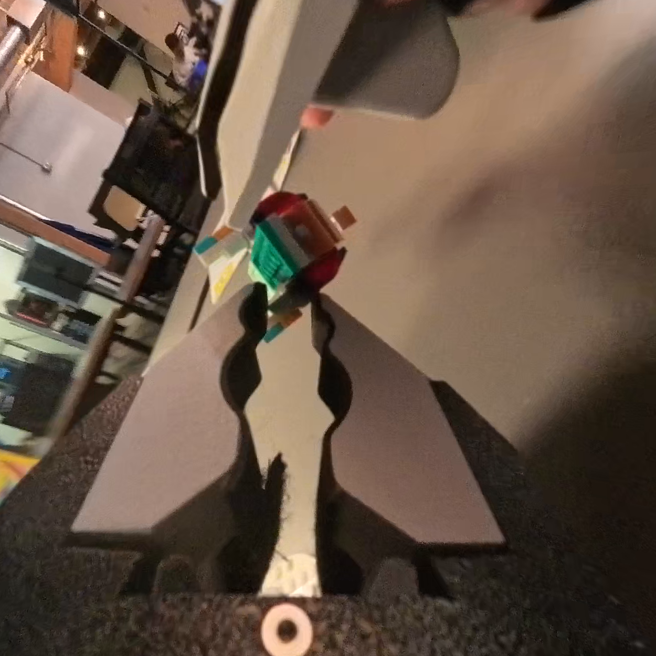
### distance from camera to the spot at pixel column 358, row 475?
I'd estimate 7.4 centimeters.

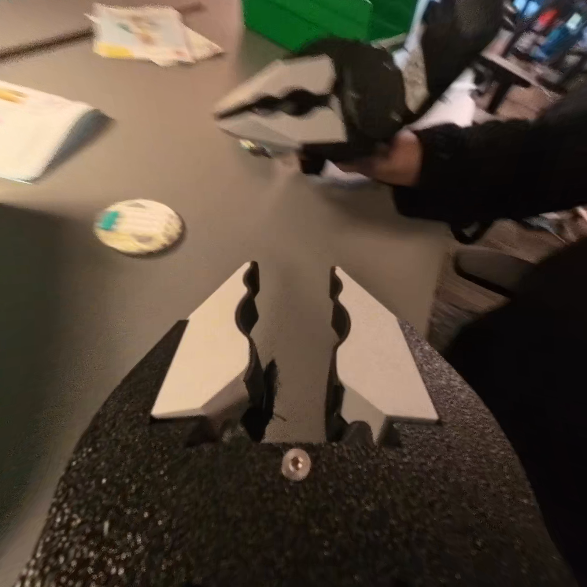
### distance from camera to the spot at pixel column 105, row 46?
I'd estimate 35.9 centimeters.

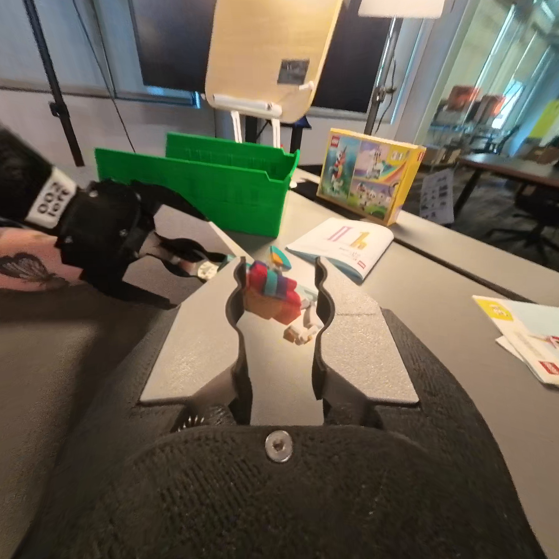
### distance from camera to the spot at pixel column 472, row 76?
I'd estimate 436.4 centimeters.

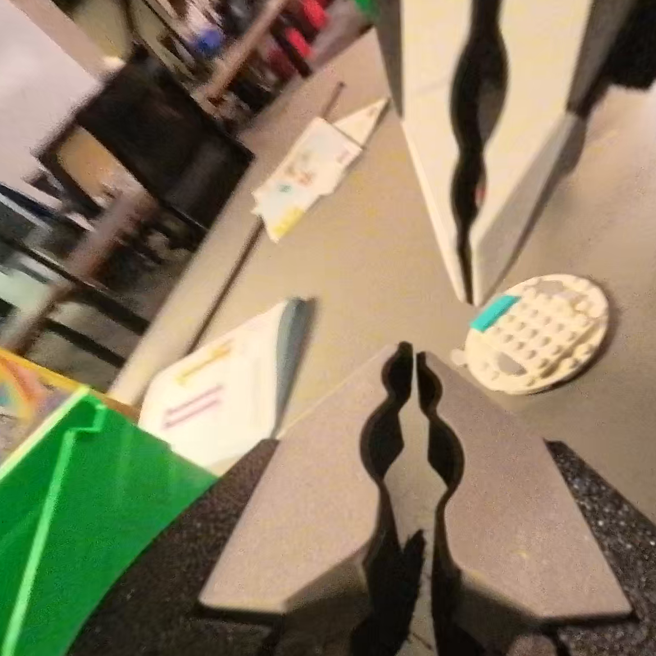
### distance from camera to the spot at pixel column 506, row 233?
I'd estimate 14.5 centimeters.

